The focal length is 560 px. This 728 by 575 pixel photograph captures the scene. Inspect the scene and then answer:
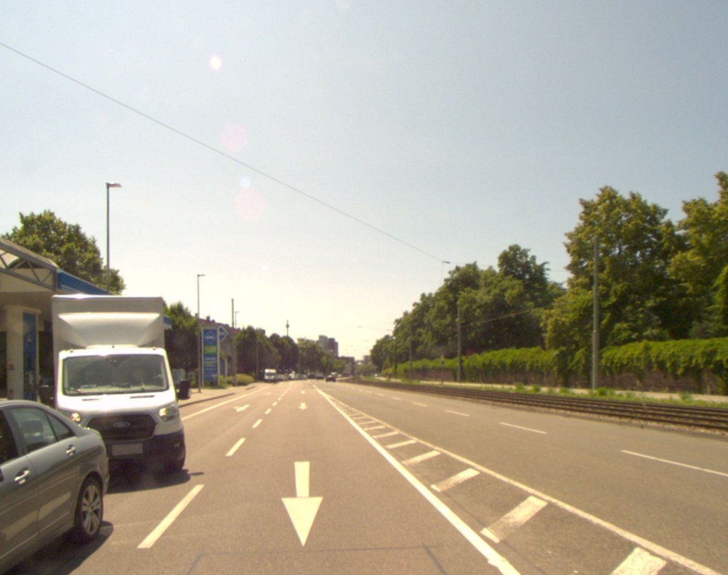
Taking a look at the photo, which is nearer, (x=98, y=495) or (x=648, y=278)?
(x=98, y=495)

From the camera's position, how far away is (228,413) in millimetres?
23450

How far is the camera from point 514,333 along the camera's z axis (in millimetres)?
71364

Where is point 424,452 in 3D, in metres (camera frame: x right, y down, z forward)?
(1.16, 3.34, 11.05)

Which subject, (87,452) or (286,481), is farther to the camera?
(286,481)

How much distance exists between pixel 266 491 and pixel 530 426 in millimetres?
10839

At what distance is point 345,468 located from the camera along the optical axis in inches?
369

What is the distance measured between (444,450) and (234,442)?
5.36 meters

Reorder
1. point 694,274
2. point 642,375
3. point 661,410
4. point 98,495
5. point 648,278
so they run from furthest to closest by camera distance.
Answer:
1. point 648,278
2. point 694,274
3. point 642,375
4. point 661,410
5. point 98,495

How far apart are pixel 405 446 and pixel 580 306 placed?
34288 millimetres

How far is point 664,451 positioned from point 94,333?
11419mm

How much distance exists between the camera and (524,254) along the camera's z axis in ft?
256

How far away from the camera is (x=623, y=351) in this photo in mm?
38227

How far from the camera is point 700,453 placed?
11368 mm

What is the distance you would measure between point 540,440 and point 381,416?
7.82 meters

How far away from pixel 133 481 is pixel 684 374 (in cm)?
3204

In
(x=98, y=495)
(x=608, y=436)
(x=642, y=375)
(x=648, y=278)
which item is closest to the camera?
(x=98, y=495)

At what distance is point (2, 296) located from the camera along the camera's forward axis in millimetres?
20068

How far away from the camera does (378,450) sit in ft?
37.6

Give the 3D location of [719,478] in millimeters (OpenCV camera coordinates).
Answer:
(5316, 2948, 8805)

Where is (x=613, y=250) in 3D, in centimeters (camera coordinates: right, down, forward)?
(1934, -250, 4820)

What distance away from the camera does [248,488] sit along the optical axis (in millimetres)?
7768

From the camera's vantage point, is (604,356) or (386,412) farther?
(604,356)
